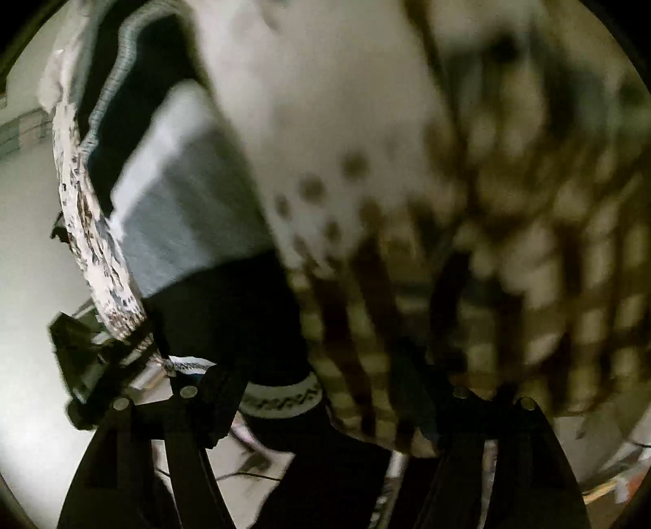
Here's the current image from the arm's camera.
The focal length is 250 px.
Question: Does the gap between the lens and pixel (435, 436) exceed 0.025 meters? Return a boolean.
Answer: True

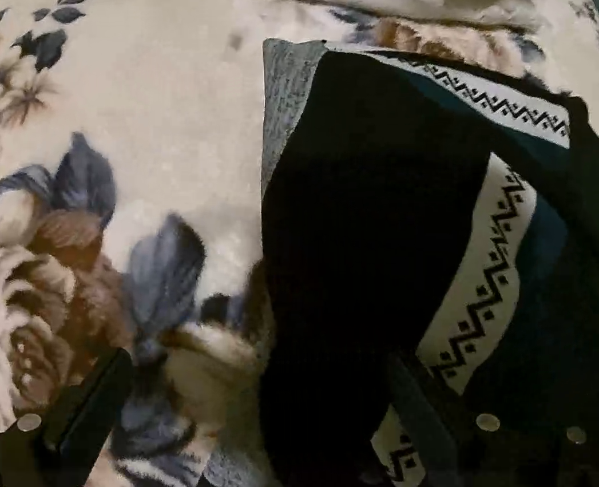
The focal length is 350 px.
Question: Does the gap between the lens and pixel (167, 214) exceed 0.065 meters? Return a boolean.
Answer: True

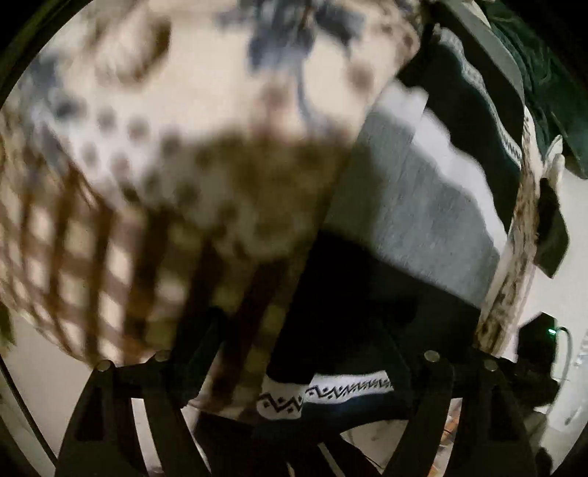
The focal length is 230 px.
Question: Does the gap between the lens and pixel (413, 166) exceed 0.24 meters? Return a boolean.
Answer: False

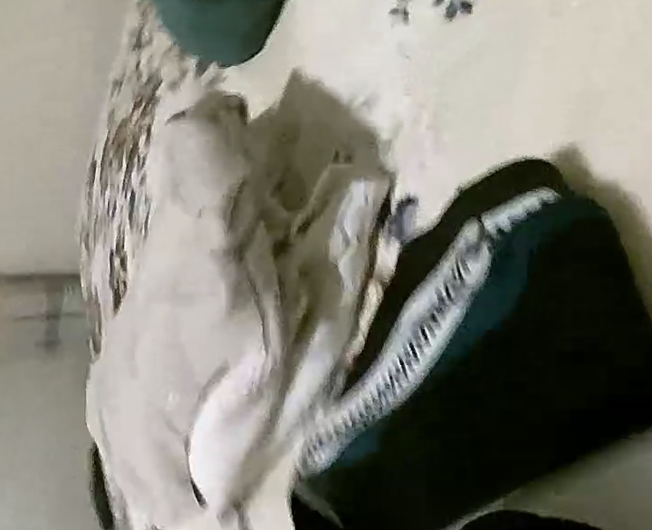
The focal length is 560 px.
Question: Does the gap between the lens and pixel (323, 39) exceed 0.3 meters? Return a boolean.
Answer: True

